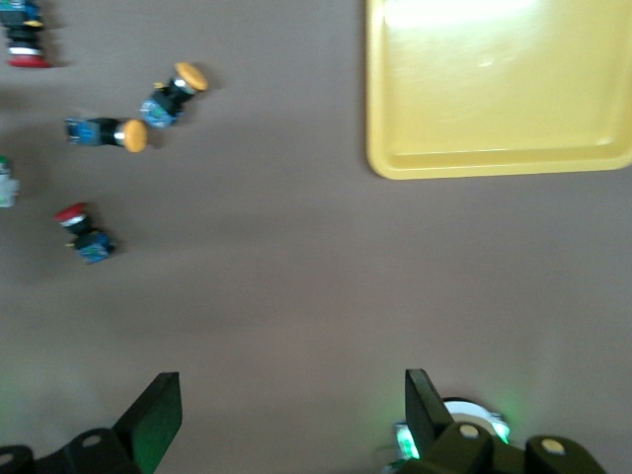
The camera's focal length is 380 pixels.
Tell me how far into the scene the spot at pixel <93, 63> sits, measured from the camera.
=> The estimated depth of the spot at pixel <93, 63> from the camera is 443 millimeters.
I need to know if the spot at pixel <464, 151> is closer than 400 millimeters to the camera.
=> No
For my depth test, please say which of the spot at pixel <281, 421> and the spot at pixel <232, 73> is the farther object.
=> In terms of distance to the camera, between the spot at pixel <281, 421> and the spot at pixel <232, 73> the larger belongs to the spot at pixel <281, 421>.
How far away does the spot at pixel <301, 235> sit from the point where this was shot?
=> From where the picture was taken, the spot at pixel <301, 235> is about 531 millimeters away.
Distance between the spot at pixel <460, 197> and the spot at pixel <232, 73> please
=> Taking depth into account, the spot at pixel <460, 197> and the spot at pixel <232, 73> are 327 millimeters apart.
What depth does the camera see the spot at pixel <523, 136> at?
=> The spot at pixel <523, 136> has a depth from the camera of 472 millimeters.
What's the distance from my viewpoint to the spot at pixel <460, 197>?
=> The camera is separated from the spot at pixel <460, 197> by 506 millimeters.
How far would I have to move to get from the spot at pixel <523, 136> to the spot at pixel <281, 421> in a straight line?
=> The Euclidean distance from the spot at pixel <523, 136> to the spot at pixel <281, 421> measures 595 millimeters.
